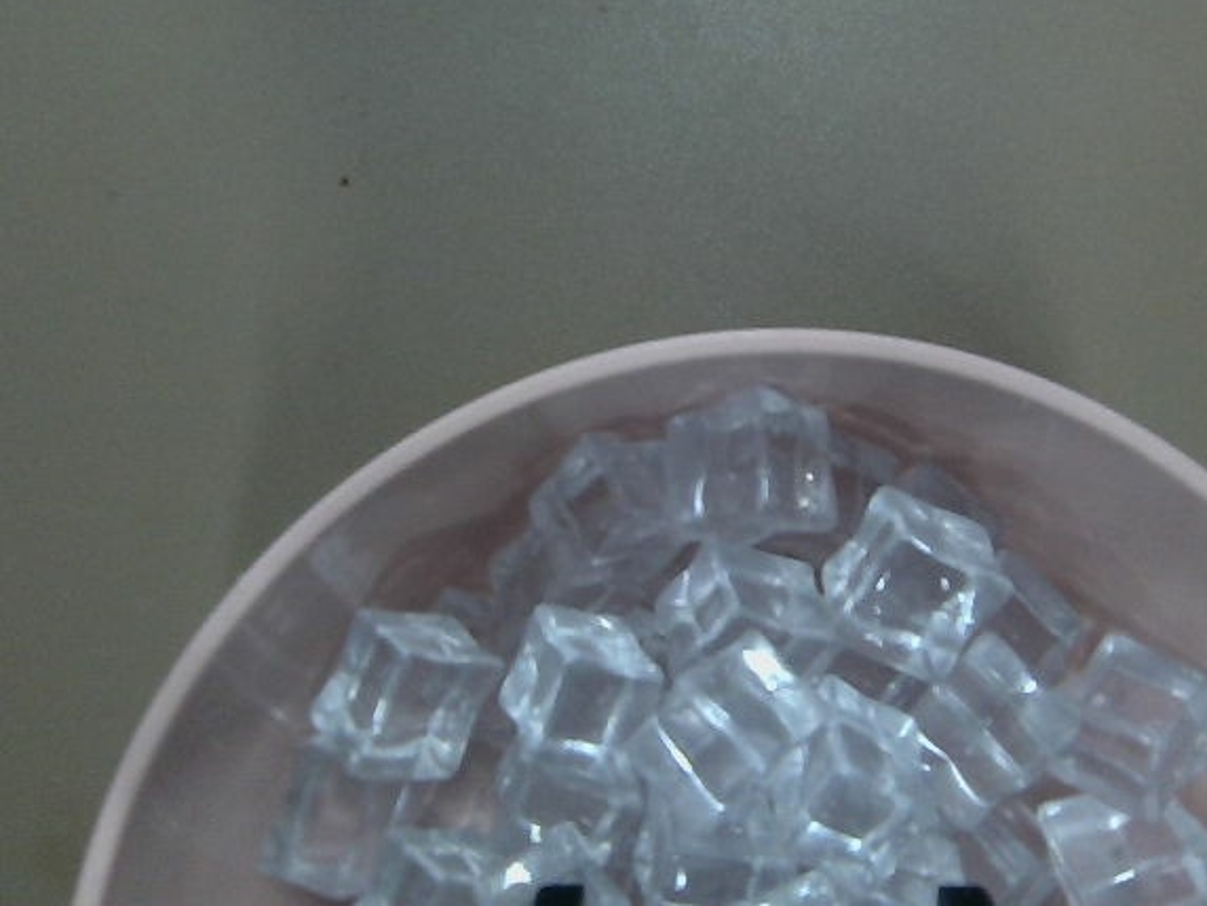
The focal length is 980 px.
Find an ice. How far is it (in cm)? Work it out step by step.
Location: (406, 693)
Edge pixels: (339, 667), (471, 727)
Span in the image = √((471 - 339)² + (727 - 667)²) = 145 px
Physical span ≈ 2.6 cm
Depth = focal length × physical span / span in the image = 980 × 2.6 / 145 = 17.6 cm
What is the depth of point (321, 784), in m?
0.175
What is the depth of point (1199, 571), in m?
0.155
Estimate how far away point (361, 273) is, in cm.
23.4
